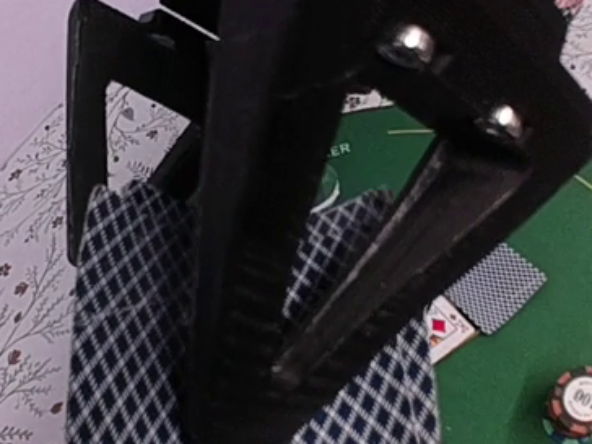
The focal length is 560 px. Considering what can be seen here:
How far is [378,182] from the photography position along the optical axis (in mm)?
455

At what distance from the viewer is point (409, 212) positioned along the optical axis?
3.34 inches

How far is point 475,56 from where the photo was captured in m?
0.06

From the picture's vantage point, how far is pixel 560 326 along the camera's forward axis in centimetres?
34.0

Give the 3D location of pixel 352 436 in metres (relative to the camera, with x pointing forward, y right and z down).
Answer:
(0.080, 0.009, 0.033)

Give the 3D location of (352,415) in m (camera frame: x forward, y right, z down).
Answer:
(0.081, 0.009, 0.030)

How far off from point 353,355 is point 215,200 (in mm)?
31

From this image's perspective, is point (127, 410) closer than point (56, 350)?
Yes

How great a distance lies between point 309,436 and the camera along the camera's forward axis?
0.08 metres

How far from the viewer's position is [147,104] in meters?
0.61

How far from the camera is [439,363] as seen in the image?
1.139 ft

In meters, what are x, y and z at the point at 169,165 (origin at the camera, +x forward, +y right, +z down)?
(0.161, -0.037, -0.017)

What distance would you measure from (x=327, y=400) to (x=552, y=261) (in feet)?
1.13

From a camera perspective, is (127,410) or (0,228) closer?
(127,410)

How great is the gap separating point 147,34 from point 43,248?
0.42 m

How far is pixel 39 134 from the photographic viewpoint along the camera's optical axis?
630 millimetres

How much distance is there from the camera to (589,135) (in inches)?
2.98

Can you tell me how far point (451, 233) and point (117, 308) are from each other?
0.174ft

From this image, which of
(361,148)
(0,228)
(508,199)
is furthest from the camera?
(0,228)

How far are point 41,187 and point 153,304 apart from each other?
0.54 m

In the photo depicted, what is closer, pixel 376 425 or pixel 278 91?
pixel 278 91

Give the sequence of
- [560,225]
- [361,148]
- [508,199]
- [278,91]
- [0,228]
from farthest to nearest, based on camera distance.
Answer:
[0,228], [361,148], [560,225], [508,199], [278,91]
